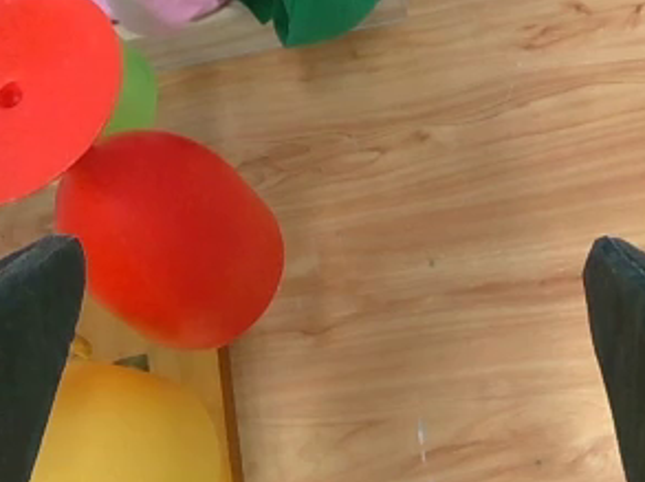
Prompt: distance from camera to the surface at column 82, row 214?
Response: 0.32 meters

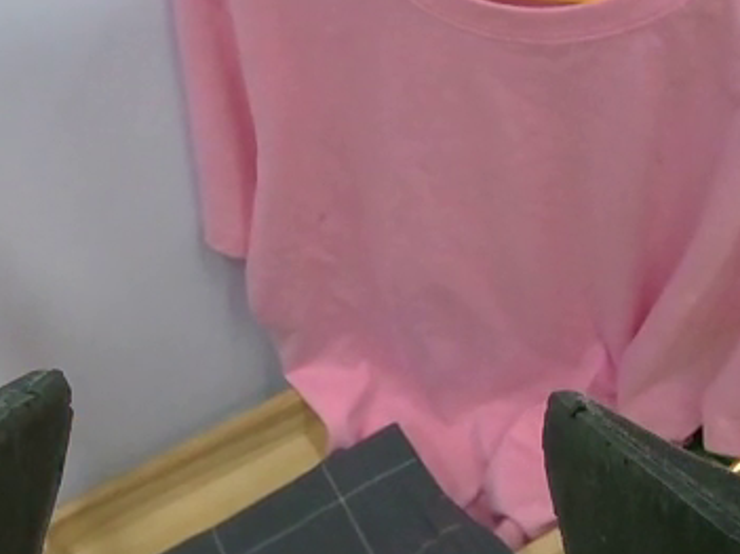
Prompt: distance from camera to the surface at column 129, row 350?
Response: 0.63 meters

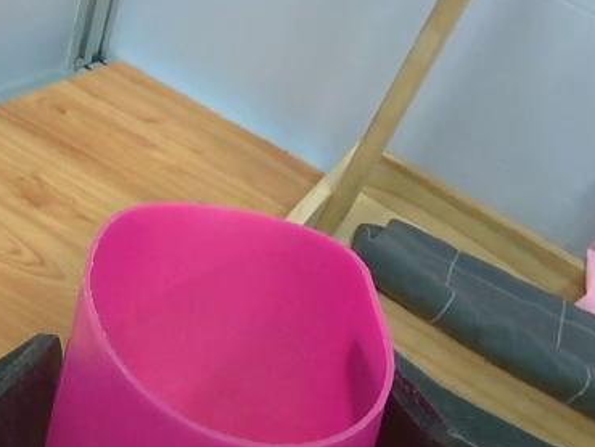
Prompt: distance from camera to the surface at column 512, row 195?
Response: 0.66 meters

